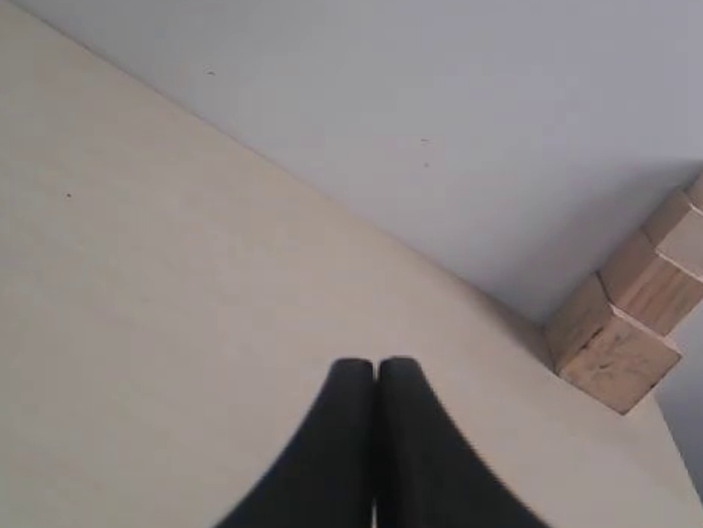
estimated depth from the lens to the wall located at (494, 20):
60.4 centimetres
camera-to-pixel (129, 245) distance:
48.0 centimetres
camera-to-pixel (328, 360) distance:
50.4 centimetres
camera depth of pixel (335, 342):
52.6 centimetres
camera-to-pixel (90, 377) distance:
38.0 centimetres
